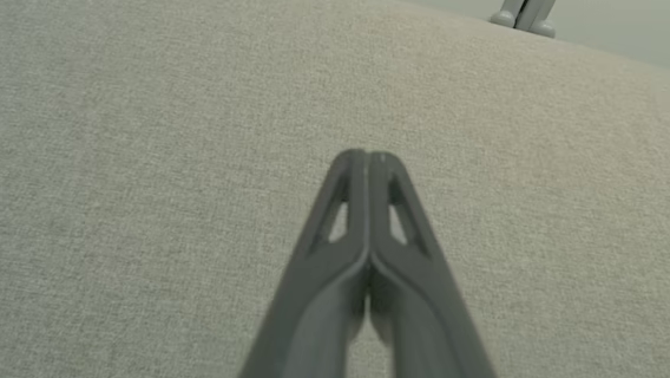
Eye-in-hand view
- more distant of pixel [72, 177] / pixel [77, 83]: Pixel [77, 83]
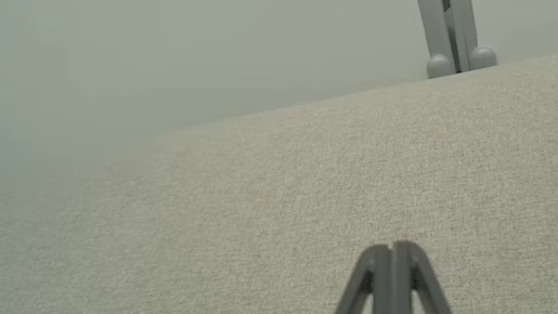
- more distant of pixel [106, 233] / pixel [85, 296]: Pixel [106, 233]
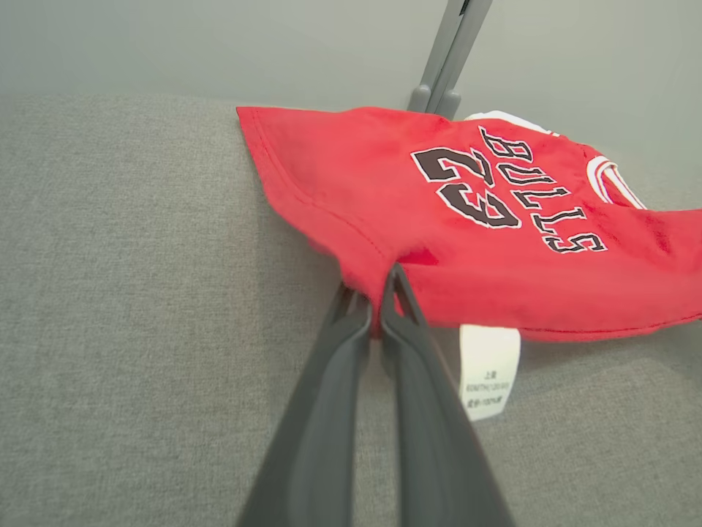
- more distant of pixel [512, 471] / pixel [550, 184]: Pixel [550, 184]
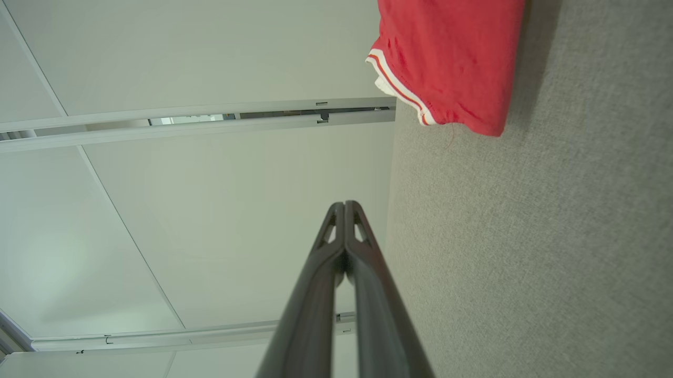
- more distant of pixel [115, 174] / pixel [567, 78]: Pixel [115, 174]
